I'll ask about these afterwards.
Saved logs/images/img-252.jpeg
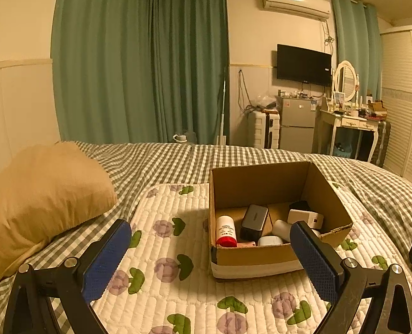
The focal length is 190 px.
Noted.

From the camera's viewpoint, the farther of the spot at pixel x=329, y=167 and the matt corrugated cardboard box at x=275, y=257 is the spot at pixel x=329, y=167.
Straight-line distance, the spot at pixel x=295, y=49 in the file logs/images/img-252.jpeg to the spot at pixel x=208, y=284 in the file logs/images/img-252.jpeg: 2436 millimetres.
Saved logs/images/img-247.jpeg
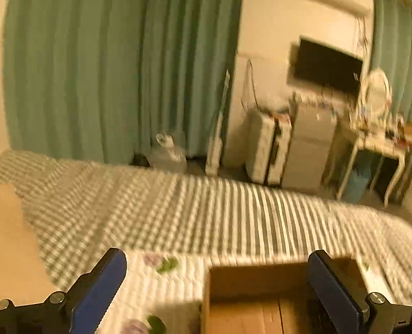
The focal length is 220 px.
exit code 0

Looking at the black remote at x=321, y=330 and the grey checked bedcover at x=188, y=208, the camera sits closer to the black remote.
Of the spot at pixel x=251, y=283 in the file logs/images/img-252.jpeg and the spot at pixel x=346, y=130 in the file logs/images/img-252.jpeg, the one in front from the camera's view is the spot at pixel x=251, y=283 in the file logs/images/img-252.jpeg.
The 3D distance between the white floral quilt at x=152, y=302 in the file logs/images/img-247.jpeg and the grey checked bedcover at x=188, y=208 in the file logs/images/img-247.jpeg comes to 236 millimetres.
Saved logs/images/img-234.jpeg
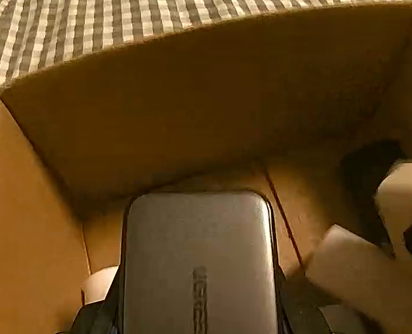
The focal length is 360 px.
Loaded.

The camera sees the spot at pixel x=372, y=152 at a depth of 214 millimetres.
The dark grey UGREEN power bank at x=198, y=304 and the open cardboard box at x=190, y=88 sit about 105 millimetres from each other.
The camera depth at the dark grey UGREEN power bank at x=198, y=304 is 84 millimetres.
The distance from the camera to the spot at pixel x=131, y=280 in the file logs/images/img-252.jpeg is 252 millimetres.
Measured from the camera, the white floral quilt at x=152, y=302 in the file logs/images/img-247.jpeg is 295 millimetres away.
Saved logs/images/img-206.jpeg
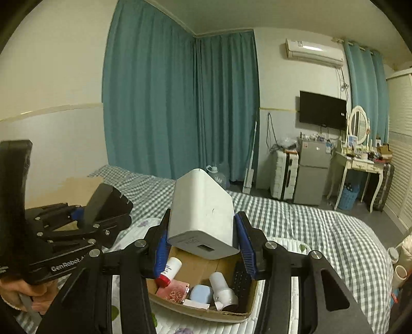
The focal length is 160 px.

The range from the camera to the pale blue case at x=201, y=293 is 259 millimetres.
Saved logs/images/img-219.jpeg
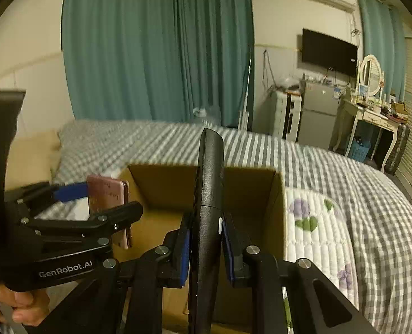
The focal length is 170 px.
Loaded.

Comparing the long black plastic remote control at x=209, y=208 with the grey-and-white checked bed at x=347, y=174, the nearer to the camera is the long black plastic remote control.
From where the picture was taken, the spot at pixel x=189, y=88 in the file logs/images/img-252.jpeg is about 2245 millimetres away.
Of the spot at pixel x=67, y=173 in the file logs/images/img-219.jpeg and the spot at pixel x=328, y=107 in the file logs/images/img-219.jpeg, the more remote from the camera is the spot at pixel x=328, y=107 in the file logs/images/img-219.jpeg.
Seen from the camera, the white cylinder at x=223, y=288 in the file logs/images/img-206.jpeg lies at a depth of 246 millimetres.
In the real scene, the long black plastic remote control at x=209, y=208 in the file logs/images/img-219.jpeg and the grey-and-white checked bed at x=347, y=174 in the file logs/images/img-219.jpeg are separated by 424 millimetres, point to point.
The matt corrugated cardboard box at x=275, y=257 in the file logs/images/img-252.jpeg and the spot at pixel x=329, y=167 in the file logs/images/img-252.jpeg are 470 millimetres apart.
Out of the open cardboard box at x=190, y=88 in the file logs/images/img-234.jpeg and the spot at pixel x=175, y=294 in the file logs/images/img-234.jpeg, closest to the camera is the spot at pixel x=175, y=294 in the file logs/images/img-234.jpeg.
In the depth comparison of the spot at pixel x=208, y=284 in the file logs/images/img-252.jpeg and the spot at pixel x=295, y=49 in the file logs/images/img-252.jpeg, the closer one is the spot at pixel x=208, y=284 in the file logs/images/img-252.jpeg.
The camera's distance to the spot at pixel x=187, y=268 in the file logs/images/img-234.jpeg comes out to 89 millimetres.
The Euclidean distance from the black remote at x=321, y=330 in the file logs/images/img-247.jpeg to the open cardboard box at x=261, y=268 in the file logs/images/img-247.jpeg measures 168 millimetres.
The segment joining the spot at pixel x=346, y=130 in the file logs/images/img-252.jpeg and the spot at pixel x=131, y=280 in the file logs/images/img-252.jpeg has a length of 2687 millimetres.
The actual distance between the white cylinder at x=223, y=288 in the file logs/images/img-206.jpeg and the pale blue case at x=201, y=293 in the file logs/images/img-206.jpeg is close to 54 millimetres.
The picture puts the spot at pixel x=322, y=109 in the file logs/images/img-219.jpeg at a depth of 1412 millimetres.
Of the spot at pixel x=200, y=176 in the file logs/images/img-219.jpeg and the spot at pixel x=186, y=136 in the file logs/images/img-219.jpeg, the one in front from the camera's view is the spot at pixel x=200, y=176 in the file logs/images/img-219.jpeg.
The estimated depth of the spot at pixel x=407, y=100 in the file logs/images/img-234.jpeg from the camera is 196 millimetres.
